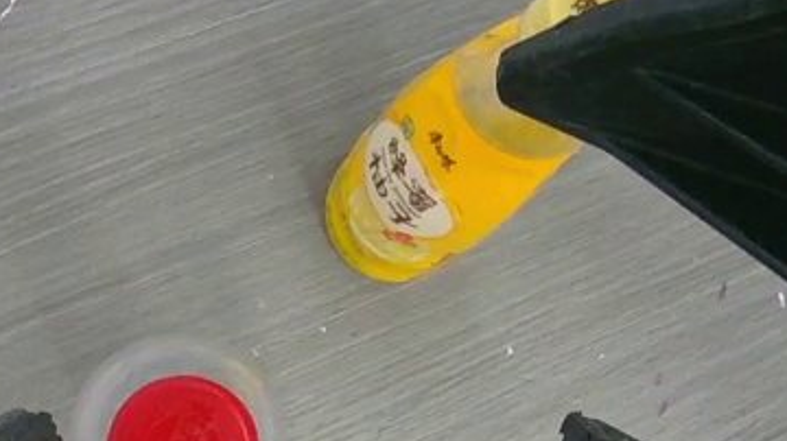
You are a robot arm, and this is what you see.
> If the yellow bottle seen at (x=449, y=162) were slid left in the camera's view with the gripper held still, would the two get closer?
Yes
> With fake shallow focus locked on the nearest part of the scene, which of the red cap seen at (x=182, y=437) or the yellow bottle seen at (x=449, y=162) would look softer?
The yellow bottle
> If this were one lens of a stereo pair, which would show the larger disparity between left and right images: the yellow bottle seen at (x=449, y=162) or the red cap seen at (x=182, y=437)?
The red cap
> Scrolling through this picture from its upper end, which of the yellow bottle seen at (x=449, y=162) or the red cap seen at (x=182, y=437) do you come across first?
The yellow bottle
